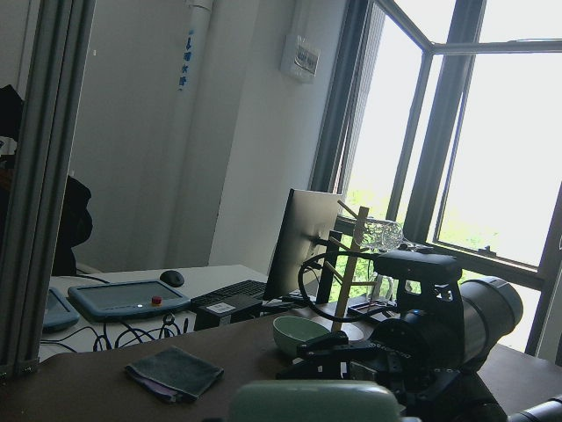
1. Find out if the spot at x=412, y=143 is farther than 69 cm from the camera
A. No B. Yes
B.
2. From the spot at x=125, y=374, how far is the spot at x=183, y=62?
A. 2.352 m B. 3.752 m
A.
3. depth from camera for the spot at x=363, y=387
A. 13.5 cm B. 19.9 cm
A.
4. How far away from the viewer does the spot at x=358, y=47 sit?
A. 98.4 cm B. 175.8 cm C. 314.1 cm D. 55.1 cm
C.
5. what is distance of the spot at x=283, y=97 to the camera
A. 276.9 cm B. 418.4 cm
A.
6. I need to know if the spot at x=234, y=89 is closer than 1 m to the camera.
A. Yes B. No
B.
